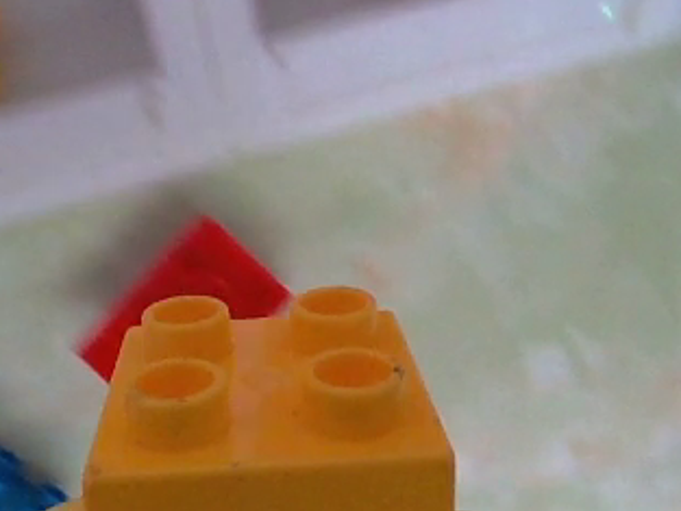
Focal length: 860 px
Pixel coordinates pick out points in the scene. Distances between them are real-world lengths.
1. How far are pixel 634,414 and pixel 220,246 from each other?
13.0 cm
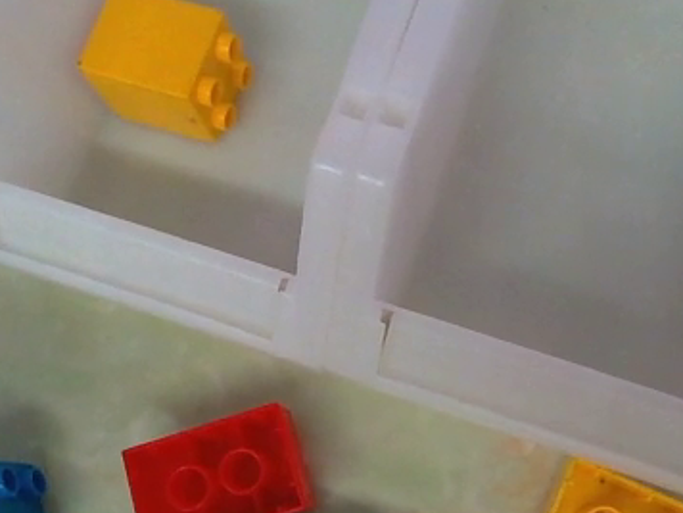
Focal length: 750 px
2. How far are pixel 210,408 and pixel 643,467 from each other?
13.4 cm
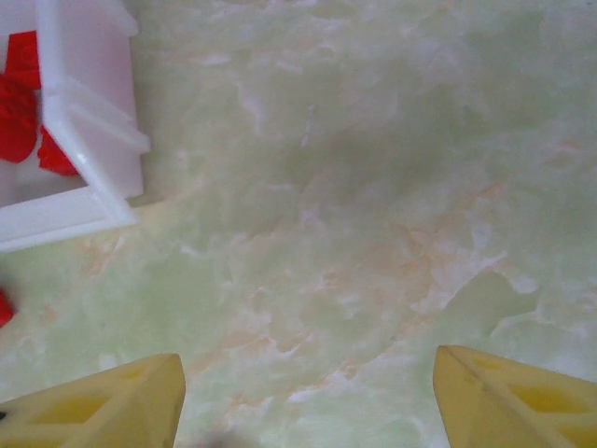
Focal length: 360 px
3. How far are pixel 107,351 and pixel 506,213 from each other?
25.2 cm
